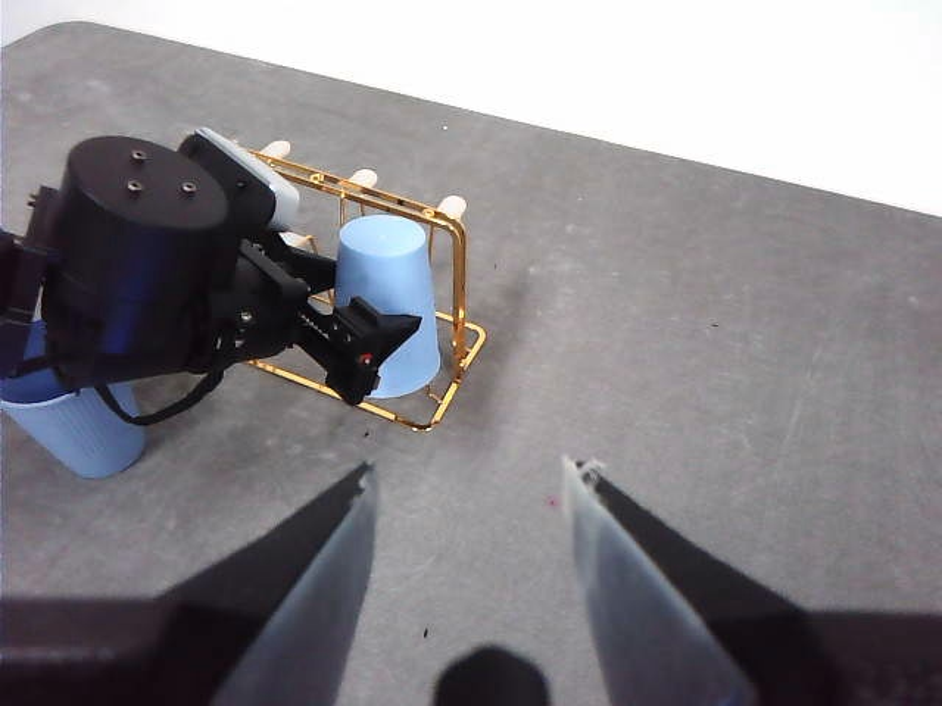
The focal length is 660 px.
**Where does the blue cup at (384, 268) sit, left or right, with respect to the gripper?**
I'd say left.

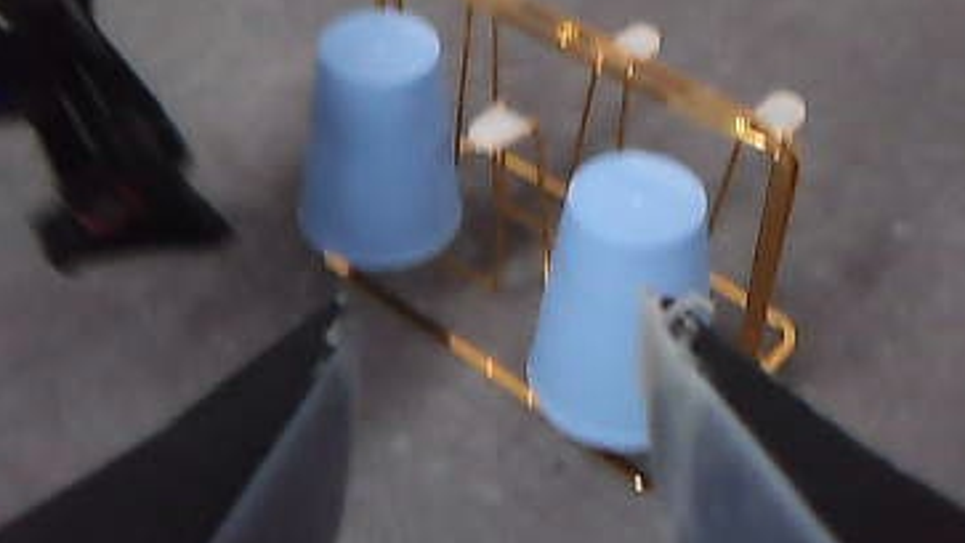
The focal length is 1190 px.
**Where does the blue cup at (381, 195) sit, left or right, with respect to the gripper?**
I'd say left.

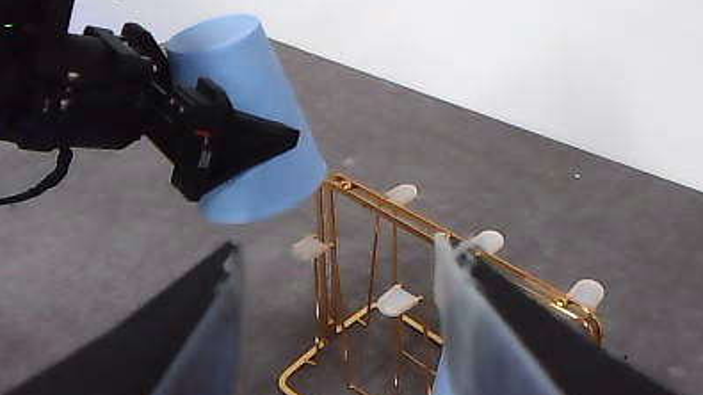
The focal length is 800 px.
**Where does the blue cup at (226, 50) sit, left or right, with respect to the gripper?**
I'd say left.

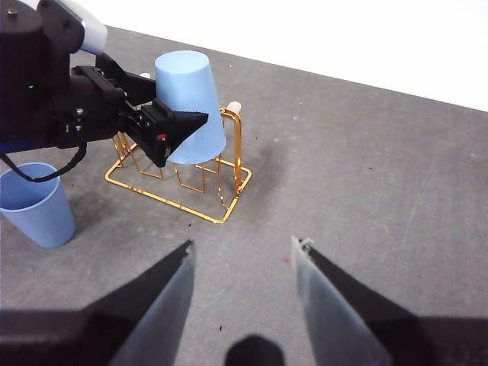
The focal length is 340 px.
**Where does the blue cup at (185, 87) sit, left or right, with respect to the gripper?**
I'd say left.

